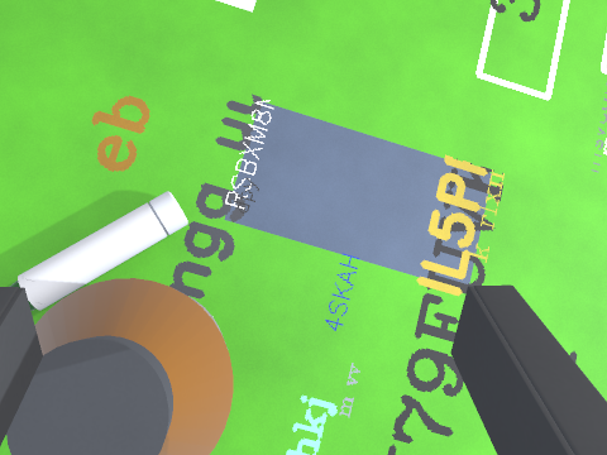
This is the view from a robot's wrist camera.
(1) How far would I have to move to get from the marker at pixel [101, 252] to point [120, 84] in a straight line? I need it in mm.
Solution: Straight line: 84 mm.
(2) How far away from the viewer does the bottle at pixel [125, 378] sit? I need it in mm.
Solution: The depth is 101 mm.
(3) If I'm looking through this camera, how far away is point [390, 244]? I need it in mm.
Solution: It's about 259 mm away.
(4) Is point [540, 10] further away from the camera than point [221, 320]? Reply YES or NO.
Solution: YES
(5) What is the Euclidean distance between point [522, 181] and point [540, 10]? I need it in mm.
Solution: approx 97 mm
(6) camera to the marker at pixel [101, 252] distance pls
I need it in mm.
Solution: 218 mm.
